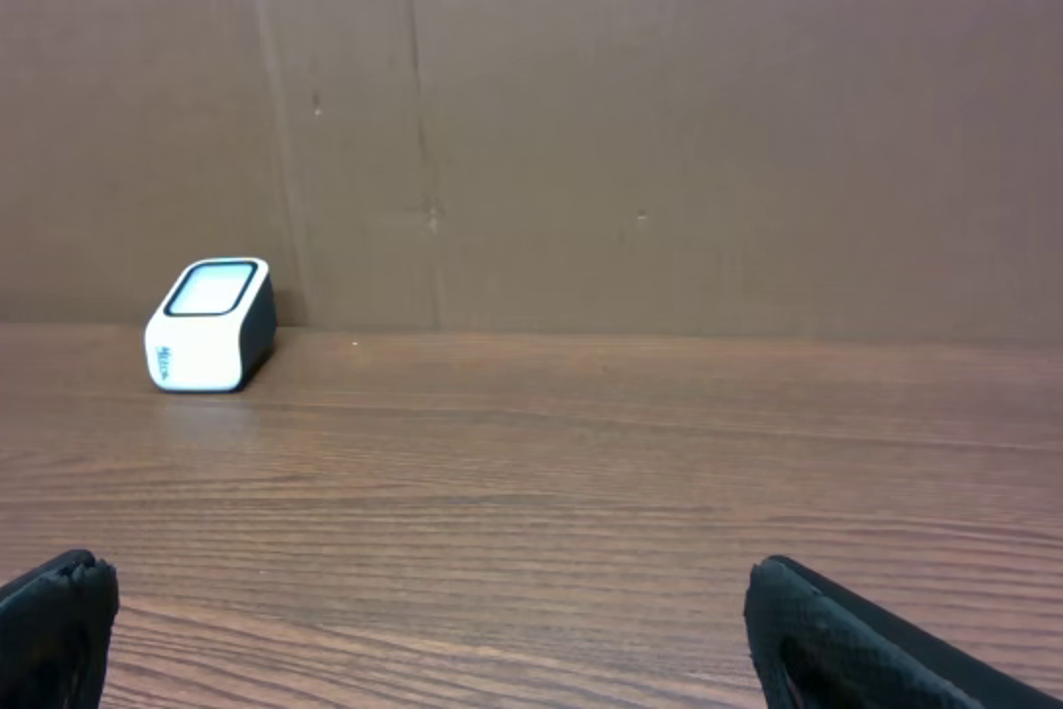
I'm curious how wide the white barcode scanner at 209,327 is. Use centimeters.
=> 11.1 centimeters
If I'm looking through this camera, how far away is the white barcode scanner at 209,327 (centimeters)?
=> 54.9 centimeters
